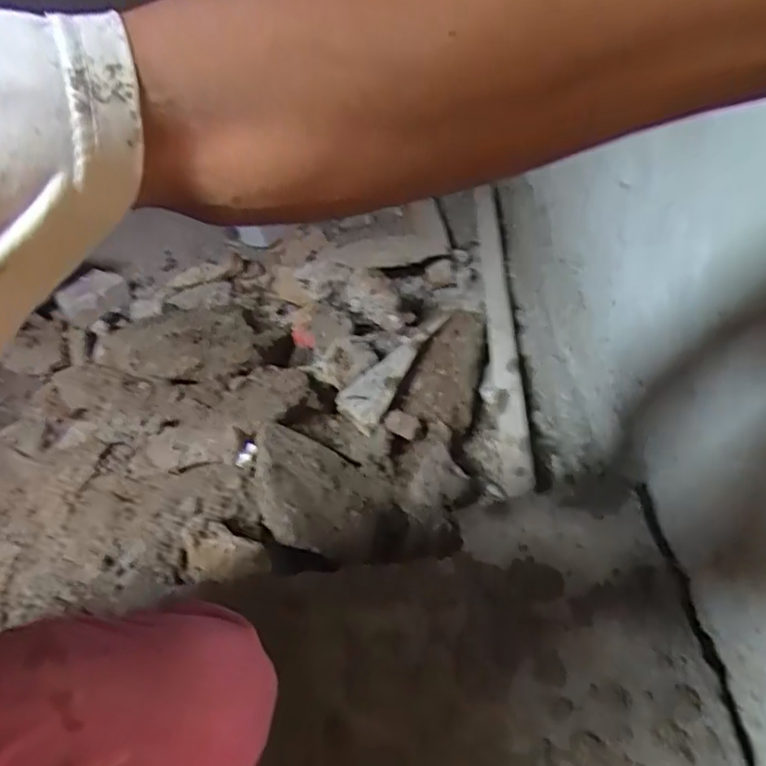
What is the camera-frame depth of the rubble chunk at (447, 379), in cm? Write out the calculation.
Edges: (469, 311), (433, 422)
Real size across the line of sight: about 20.7 cm
Apparent size = sqrt((469 - 433)^2 + (422 - 311)^2) = 117 px
Focal length: about 630 px
Distance from the camera = focal length * real size / apparent size = 630 * 20.7 / 117 = 111.5 cm
